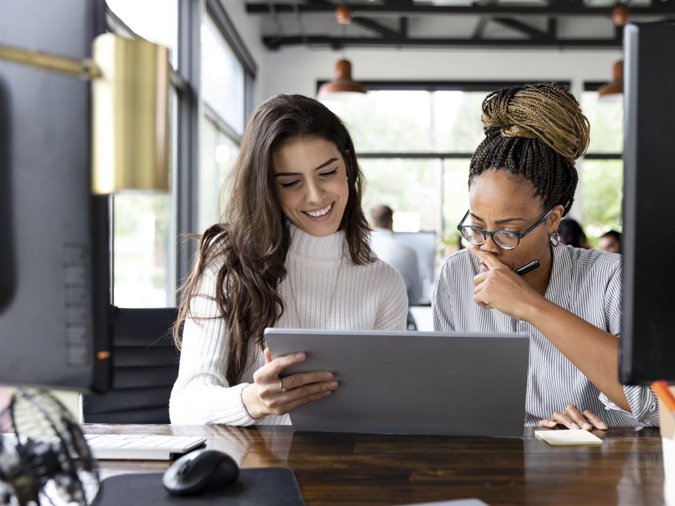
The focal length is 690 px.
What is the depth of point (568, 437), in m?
1.163
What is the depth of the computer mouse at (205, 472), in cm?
85.2
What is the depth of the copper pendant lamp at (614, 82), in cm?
554.3
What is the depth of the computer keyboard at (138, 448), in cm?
102.1
